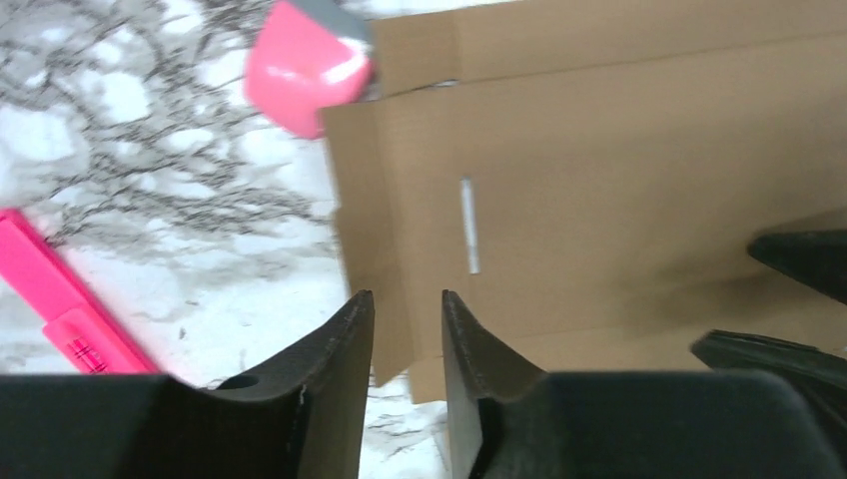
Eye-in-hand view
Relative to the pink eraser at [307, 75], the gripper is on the right.
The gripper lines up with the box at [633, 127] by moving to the right.
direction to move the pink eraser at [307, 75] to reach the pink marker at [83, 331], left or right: left
